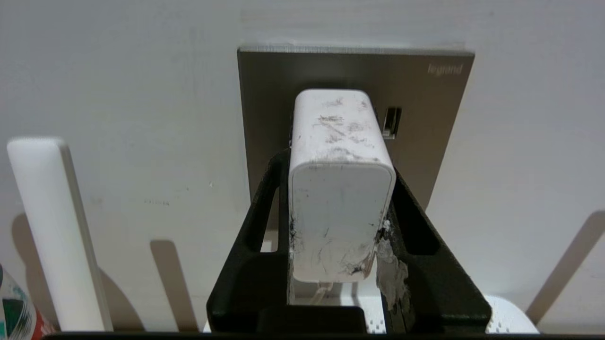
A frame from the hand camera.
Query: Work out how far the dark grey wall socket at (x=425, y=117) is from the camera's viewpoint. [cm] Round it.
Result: Looks like 13 cm.
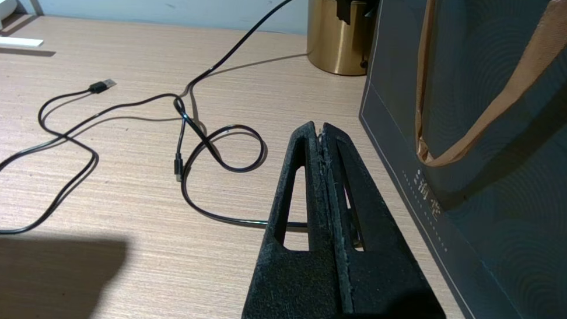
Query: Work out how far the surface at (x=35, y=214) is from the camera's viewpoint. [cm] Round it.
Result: Looks like 35 cm.
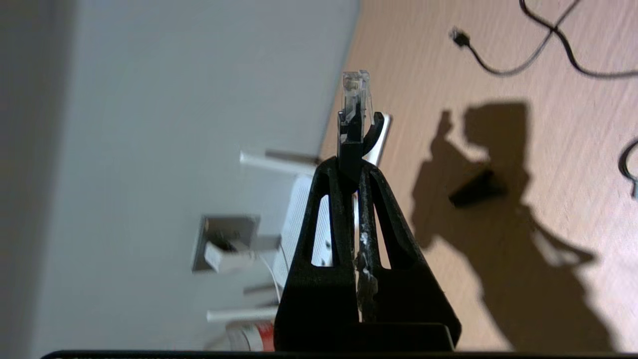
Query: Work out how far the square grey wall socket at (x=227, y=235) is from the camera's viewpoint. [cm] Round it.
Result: Looks like 50 cm.
